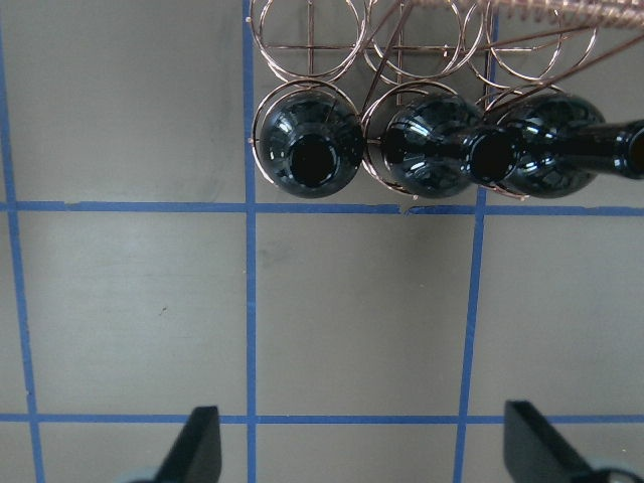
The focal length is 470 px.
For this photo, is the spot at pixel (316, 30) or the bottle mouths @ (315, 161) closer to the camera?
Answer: the bottle mouths @ (315, 161)
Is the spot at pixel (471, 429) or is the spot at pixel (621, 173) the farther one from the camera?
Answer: the spot at pixel (471, 429)
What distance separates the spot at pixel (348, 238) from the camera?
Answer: around 19.3 inches
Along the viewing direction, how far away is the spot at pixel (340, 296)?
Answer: around 19.8 inches
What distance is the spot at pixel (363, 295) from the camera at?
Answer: around 19.8 inches
